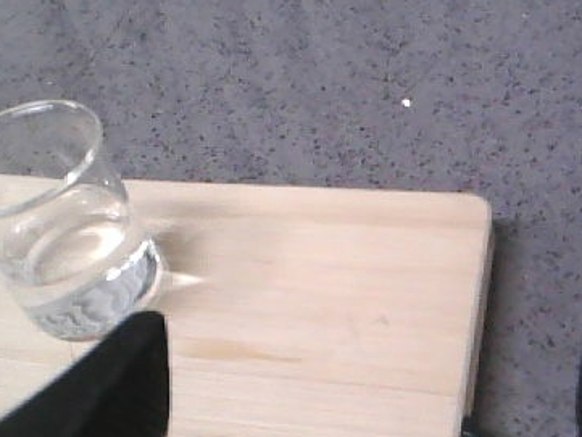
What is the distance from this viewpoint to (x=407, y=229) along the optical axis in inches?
10.22

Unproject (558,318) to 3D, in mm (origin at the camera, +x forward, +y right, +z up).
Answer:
(244, 84, -32)

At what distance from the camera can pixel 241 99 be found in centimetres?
36.9

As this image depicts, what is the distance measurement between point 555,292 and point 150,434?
176 millimetres

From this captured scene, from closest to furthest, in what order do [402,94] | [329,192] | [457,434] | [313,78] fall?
[457,434] < [329,192] < [402,94] < [313,78]

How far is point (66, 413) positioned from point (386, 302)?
0.527ft

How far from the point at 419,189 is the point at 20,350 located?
0.146 m

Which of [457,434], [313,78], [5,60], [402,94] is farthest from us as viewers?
[5,60]

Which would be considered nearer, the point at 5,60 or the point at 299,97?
the point at 299,97

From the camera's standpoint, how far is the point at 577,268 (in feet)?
0.837

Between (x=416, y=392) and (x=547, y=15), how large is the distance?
22.3cm

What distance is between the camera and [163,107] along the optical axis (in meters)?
0.379

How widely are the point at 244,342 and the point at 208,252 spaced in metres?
0.042

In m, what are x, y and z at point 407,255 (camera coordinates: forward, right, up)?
(0.252, 0.037, -0.012)

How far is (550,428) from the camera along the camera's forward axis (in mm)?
220

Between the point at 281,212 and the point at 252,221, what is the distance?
0.011 meters

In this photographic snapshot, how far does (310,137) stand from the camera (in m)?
0.336

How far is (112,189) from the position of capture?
0.241 meters

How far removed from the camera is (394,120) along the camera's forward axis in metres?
0.332

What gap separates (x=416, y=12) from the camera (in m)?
0.390

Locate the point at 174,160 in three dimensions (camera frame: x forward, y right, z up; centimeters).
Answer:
(34.7, -5.0, 2.5)

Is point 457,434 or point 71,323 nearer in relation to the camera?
point 457,434

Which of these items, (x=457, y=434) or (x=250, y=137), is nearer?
(x=457, y=434)
